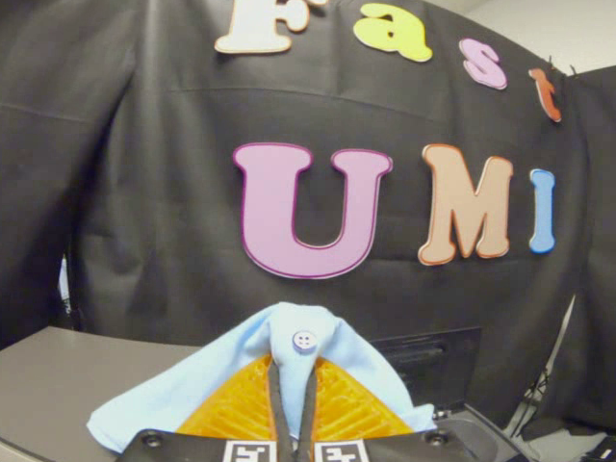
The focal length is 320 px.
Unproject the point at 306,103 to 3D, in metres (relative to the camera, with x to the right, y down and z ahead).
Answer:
(-0.002, -0.306, 0.612)

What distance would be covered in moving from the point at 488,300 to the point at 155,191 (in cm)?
84.7

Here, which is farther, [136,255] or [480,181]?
[480,181]

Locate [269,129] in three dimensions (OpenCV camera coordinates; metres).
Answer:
(-0.078, -0.235, 0.602)

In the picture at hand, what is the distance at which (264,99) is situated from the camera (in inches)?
23.48

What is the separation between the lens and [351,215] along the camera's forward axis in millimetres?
634

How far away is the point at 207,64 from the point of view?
1.863 ft

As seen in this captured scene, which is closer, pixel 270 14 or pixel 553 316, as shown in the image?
pixel 270 14

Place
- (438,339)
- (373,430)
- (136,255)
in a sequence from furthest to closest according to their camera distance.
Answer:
(136,255), (438,339), (373,430)

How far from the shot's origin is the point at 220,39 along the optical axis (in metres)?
0.565

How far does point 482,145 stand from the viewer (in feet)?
2.315

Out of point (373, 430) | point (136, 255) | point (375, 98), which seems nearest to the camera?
point (373, 430)

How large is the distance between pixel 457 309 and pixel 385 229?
12.26 inches

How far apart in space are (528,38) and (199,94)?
1.640m

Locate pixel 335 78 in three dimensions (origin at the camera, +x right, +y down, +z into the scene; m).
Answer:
(0.062, -0.387, 0.622)

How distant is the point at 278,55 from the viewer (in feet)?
1.954

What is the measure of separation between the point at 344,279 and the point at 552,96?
1.102 meters

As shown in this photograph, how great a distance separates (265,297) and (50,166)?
489 mm

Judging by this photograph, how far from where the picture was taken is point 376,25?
644 mm

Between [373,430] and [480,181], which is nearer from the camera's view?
[373,430]

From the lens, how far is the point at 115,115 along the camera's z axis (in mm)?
505

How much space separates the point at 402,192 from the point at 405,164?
7.5cm

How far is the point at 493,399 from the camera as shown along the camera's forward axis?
76.1cm
